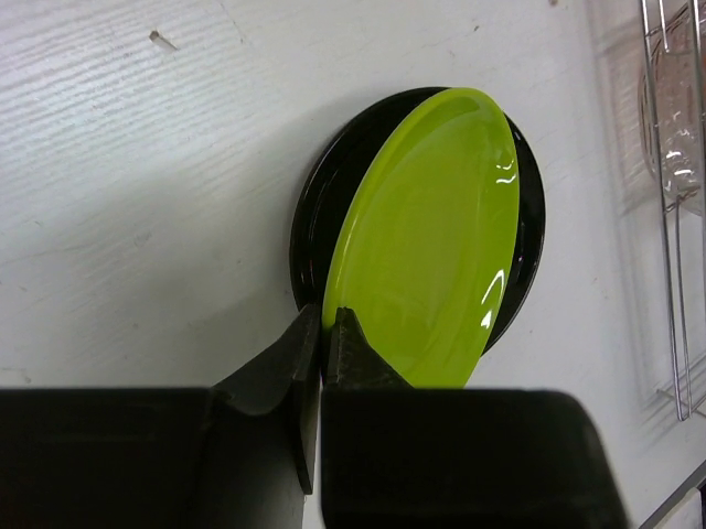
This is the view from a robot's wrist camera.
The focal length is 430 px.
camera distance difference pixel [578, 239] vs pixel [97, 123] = 129 mm.
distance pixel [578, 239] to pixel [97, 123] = 281 mm.
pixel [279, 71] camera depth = 181 mm.
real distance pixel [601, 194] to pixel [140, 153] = 278 mm.
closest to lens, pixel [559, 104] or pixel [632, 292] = Pixel [559, 104].
